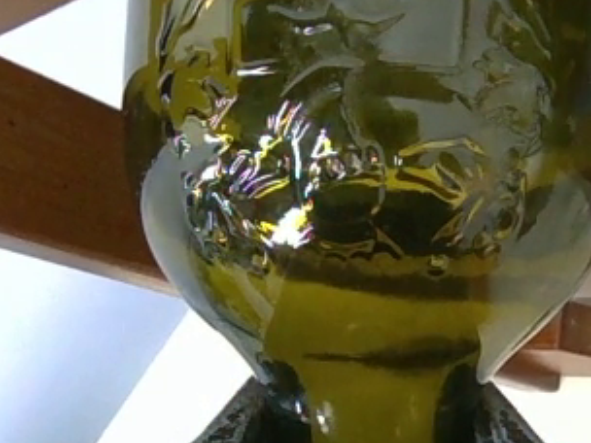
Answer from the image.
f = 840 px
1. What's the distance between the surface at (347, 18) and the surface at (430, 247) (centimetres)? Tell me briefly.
approx 2.7 centimetres
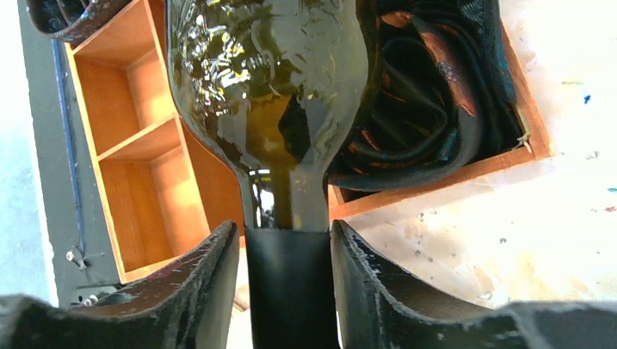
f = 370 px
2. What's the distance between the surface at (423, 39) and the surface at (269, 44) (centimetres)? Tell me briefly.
approx 7.1 centimetres
